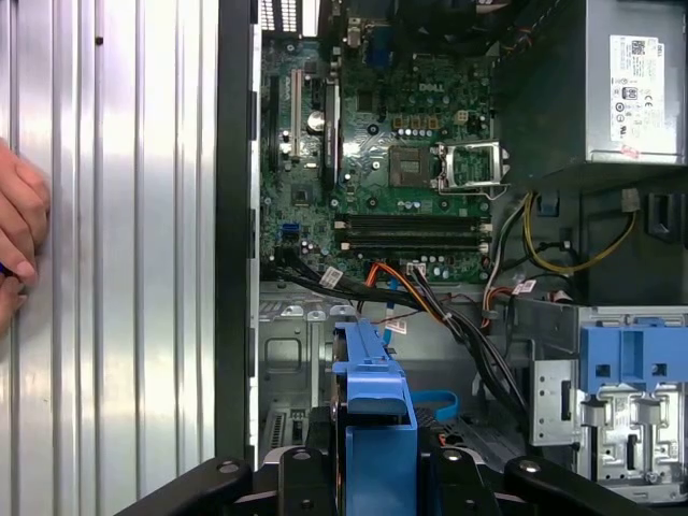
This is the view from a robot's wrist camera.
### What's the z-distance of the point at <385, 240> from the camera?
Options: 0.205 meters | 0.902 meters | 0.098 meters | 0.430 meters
0.430 meters

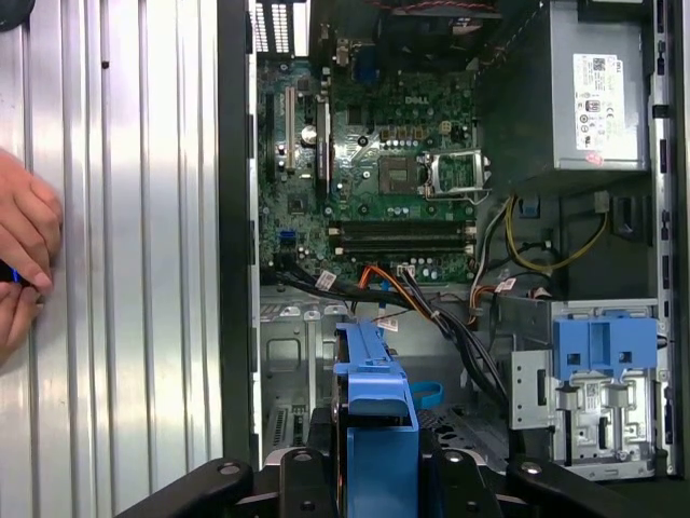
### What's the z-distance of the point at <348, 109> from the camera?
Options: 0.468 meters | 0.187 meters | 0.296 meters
0.468 meters

